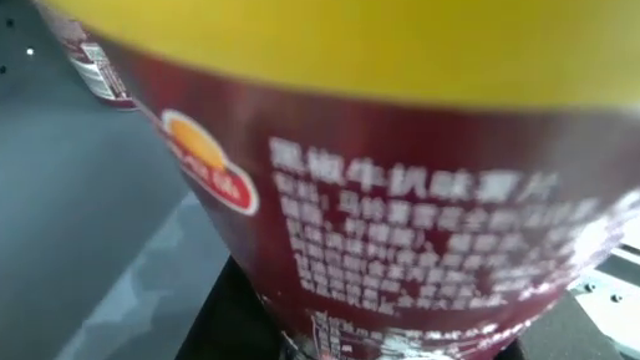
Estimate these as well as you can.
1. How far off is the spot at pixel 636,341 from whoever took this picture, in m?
0.36 m
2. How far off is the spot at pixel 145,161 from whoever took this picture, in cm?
29 cm
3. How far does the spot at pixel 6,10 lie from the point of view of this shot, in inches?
11 in
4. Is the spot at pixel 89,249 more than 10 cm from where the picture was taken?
yes
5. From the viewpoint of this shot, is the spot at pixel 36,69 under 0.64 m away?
yes
